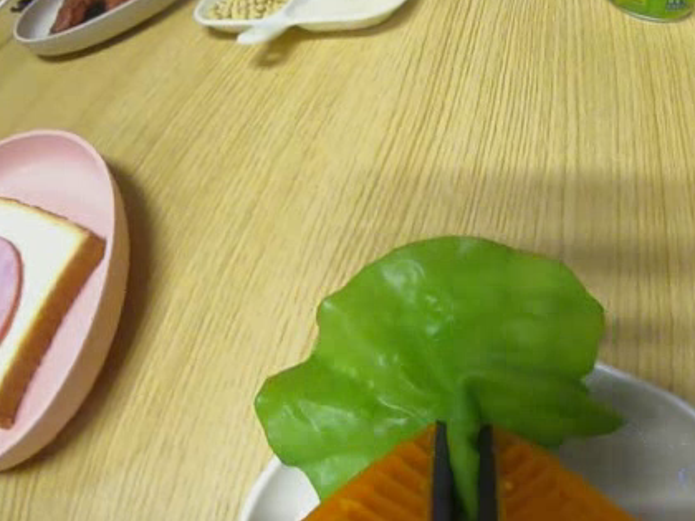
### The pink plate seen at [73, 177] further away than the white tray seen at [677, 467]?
Yes

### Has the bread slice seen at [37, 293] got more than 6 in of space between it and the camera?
Yes

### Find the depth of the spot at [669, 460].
Around 0.147 m

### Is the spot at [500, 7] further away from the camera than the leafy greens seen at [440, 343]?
Yes

